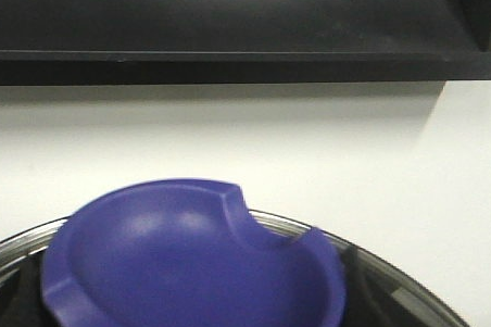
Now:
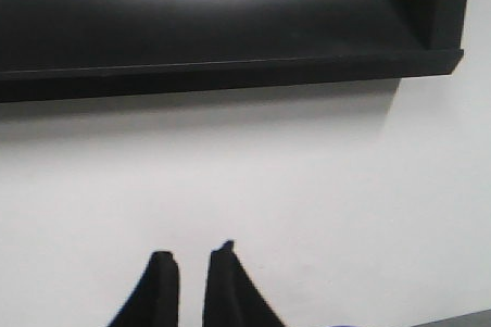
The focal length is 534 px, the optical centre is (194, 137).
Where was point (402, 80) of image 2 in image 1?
[447, 84]
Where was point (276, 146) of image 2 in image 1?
[305, 148]
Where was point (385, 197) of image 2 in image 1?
[419, 209]
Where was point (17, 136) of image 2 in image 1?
[23, 122]
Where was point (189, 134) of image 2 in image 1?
[211, 130]
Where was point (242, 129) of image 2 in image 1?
[269, 128]
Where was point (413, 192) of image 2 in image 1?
[450, 206]
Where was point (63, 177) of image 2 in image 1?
[71, 170]
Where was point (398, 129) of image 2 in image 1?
[439, 137]
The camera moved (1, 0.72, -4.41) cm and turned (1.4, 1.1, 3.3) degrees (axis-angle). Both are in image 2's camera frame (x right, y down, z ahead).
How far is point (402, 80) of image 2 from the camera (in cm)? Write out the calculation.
In image 1: (447, 84)
Lens distortion: small
Without the rotation = (447, 84) rotated by (-1.4, -1.1, -3.3) degrees = (431, 84)
Disparity in x = 431 - 402 = 29 px
Pixels from centre = 431 - 194 = 237 px
Depth = (focal length × move right - pixels from centre × move ahead) / disparity = (534 × 1 - 237 × (-4.41)) / 29 = (534 - (-1045.17)) / 29 = 1579.17 / 29 = 54.5 cm
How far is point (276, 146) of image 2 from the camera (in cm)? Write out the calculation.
In image 1: (305, 148)
Lens distortion: small
Without the rotation = (305, 148) rotated by (-1.4, -1.1, -3.3) degrees = (295, 155)
Disparity in x = 295 - 276 = 19 px
Pixels from centre = 295 - 194 = 101 px
Depth = (focal length × move right - pixels from centre × move ahead) / disparity = (534 × 1 - 101 × (-4.41)) / 19 = (534 - (-445.41)) / 19 = 979.41 / 19 = 51.5 cm
